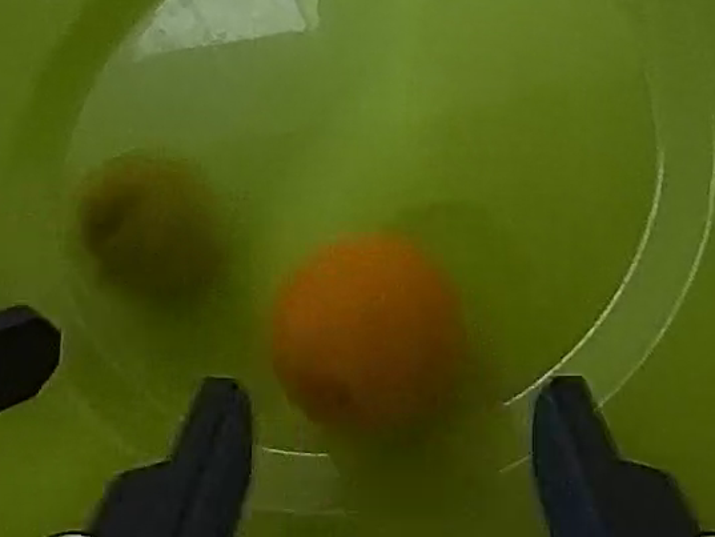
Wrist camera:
**Question:** Give your best guess for how wide the orange-yellow fruit at [368, 341] is. (Unit: metres)
**Answer:** 0.03

**Question:** Compute the depth of the yellow-green fruit at [147, 215] in camera coordinates. (Unit: metres)
**Answer:** 0.17

**Question:** What's the depth to the orange-yellow fruit at [368, 341]? (Unit: metres)
**Answer:** 0.13

